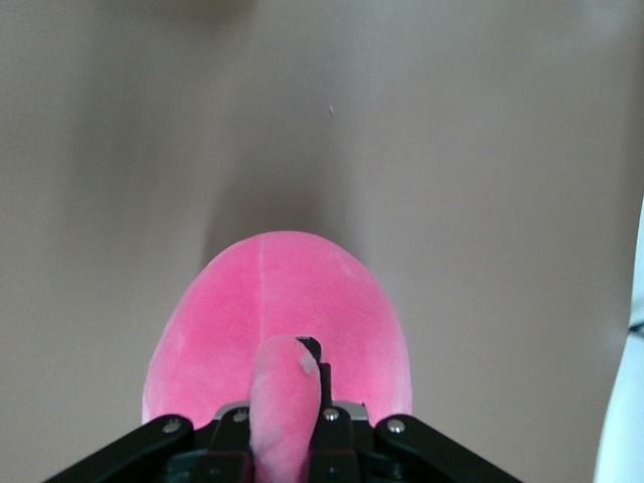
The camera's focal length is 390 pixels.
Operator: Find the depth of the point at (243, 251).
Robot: approximately 0.228 meters
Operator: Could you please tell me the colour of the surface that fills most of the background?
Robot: The background surface is a greyish beige.
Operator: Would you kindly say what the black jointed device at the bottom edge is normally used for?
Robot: Gripping and picking up objects.
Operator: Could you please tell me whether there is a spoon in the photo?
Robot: No, there isn't.
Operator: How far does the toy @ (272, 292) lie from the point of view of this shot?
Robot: approximately 0.210 meters
